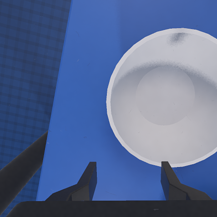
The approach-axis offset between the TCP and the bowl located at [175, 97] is 2.2 inches.
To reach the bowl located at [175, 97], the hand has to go right.
